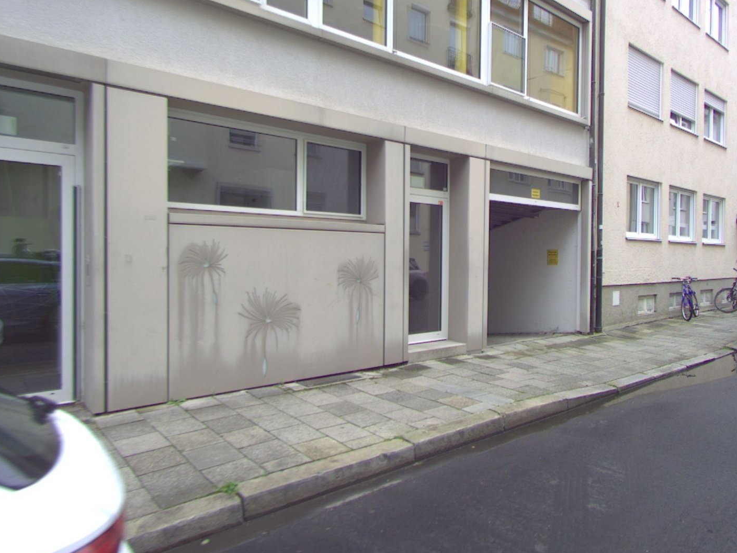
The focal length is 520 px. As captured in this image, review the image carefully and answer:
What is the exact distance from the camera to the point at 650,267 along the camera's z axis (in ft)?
38.4

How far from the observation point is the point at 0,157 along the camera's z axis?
4.51 meters

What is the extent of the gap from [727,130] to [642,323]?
25.0ft

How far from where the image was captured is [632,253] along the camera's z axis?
439 inches

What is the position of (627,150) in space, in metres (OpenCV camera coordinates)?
(5.54, -2.59, 10.91)

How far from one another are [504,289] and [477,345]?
3988mm

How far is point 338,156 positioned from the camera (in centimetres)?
739

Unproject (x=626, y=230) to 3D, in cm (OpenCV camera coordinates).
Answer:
(553, -94, 1095)

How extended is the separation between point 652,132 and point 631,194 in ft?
4.66

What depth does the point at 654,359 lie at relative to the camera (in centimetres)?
789

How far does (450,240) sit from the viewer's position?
800 centimetres

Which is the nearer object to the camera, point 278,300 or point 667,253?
point 278,300

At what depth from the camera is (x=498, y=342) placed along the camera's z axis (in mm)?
8792

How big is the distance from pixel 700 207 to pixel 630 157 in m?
4.10

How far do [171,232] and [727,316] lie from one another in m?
13.6

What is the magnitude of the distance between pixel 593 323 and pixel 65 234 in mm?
8808

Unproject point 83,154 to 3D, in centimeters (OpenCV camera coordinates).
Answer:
(-266, -110, 490)

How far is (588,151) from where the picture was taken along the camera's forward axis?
32.4 feet

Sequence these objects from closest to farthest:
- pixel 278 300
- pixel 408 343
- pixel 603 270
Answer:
pixel 278 300 → pixel 408 343 → pixel 603 270

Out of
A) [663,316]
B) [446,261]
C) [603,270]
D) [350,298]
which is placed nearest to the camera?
[350,298]

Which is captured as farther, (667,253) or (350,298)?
(667,253)

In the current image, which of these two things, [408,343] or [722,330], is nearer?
[408,343]

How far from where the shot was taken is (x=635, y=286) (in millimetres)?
11325
